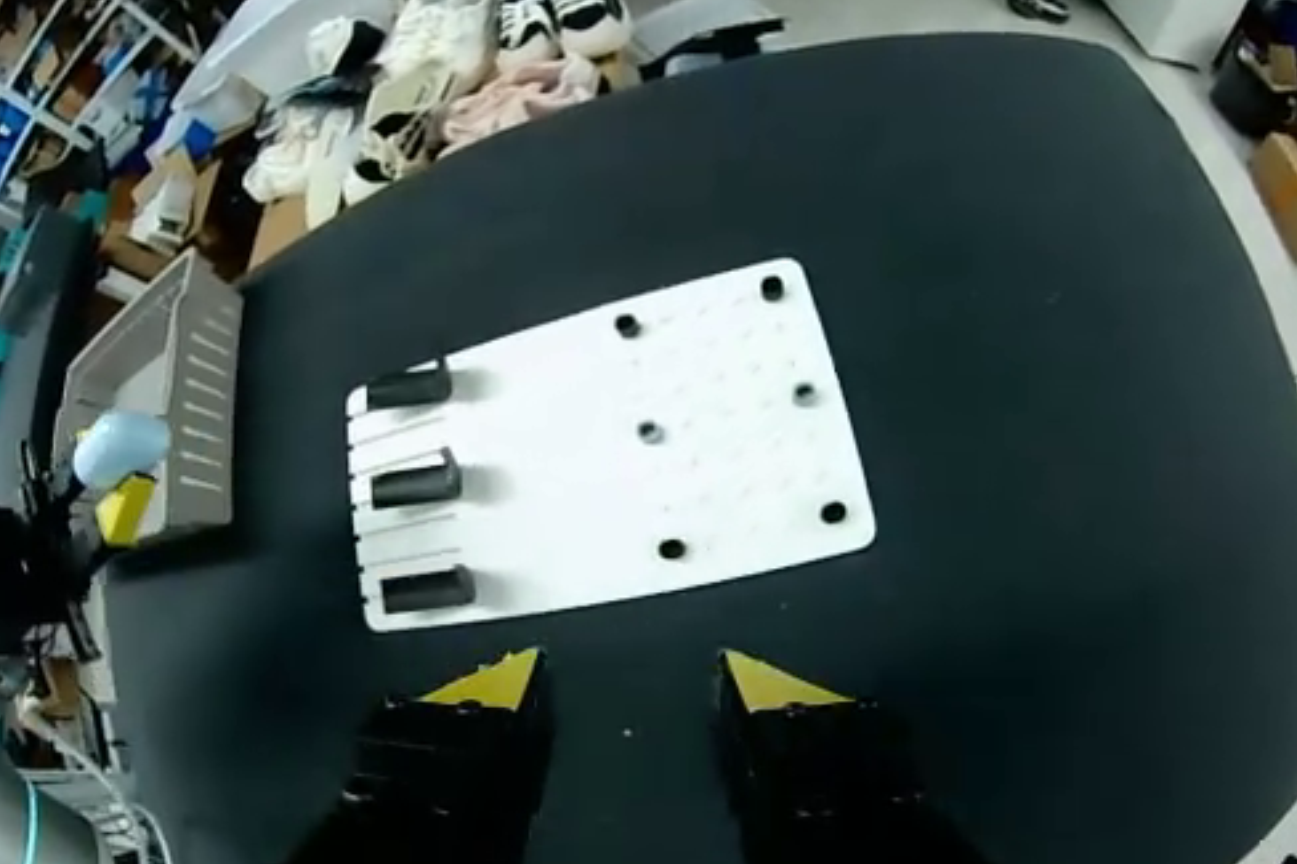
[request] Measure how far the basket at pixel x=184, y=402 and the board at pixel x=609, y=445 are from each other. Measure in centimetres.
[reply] ~34.6cm
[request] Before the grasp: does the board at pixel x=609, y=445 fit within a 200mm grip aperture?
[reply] yes
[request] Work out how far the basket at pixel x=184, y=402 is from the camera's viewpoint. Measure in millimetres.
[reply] 338mm, roughly.
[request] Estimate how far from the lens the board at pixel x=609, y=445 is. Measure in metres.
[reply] I'd estimate 0.294m.
